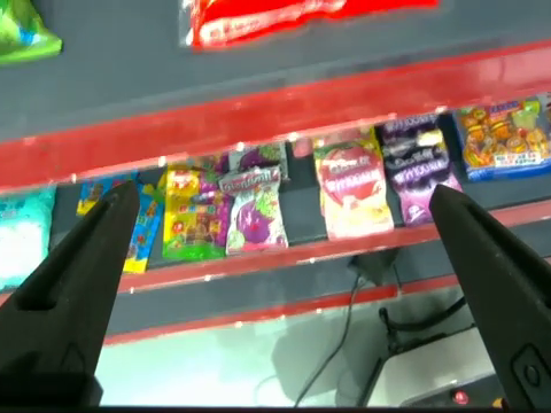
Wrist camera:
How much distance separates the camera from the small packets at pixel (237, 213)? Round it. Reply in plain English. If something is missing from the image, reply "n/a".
From the lens, the small packets at pixel (237, 213) is about 65 centimetres away.
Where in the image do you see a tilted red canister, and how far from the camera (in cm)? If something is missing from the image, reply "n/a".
n/a
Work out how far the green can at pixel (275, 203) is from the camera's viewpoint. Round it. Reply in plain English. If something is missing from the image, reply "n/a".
n/a
